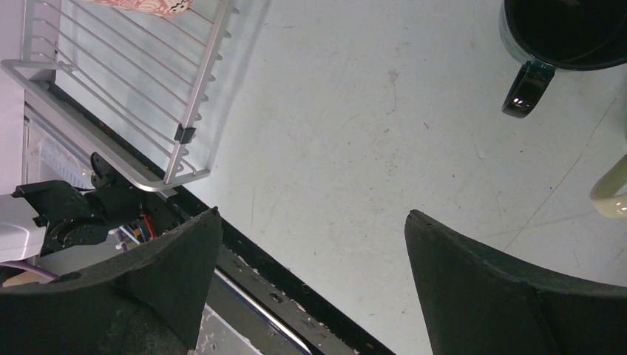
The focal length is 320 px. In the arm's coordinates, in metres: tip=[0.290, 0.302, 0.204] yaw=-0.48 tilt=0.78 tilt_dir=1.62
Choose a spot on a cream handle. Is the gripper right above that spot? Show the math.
Cream handle: at (610, 203)
Where the gripper would land: (398, 153)
Gap right in the picture ≈ 0.146 m
Gap up in the picture ≈ -0.010 m
Picture right, in the arm's axes = (cos(yaw), sin(yaw)) = (cos(-0.48), sin(-0.48)) = (0.887, -0.462)
Picture up, in the arm's axes = (-sin(yaw), cos(yaw)) = (0.462, 0.887)
Move = gap right × picture right + gap up × picture up = 0.146 × (0.887, -0.462) + (-0.010) × (0.462, 0.887) = (0.125, -0.076) m
New position = tip + move = (0.290, 0.302) + (0.125, -0.076) = (0.415, 0.226) m
Distance to move = √(0.125² + (-0.076)²) = 0.146 m
Lined up (within 0.02 m)? 0.146 ≥ 0.02, so no
